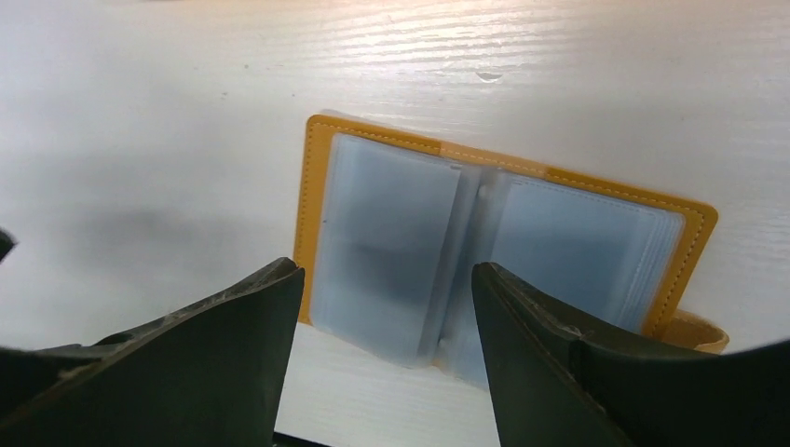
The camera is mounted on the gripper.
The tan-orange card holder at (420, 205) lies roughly 3.2 cm from the fingertips.
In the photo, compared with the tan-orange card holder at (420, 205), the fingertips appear lower.
